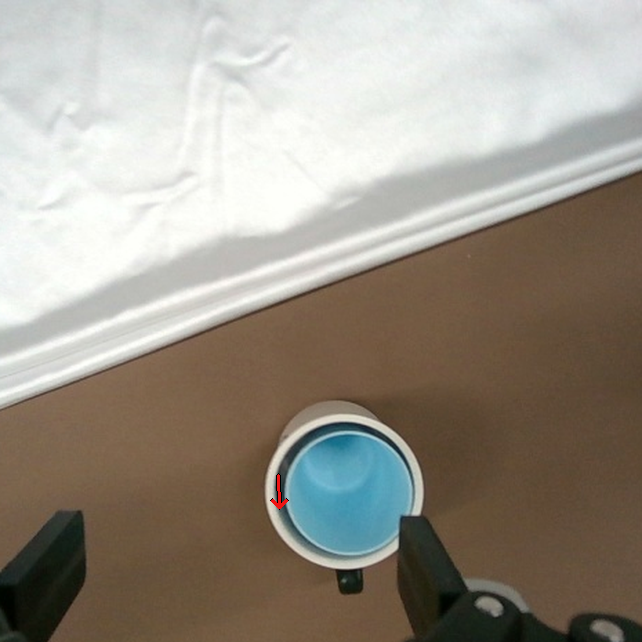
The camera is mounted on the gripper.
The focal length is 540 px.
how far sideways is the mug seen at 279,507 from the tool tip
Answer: 1.2 centimeters to the right.
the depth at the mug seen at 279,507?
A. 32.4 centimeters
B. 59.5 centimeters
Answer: A
